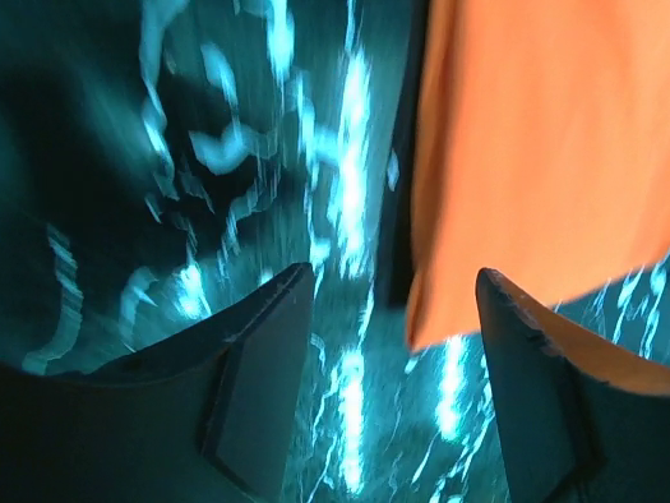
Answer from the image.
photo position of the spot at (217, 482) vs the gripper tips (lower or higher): Lower.
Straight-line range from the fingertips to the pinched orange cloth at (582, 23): 126 millimetres.
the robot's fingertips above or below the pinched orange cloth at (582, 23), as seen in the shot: Below.
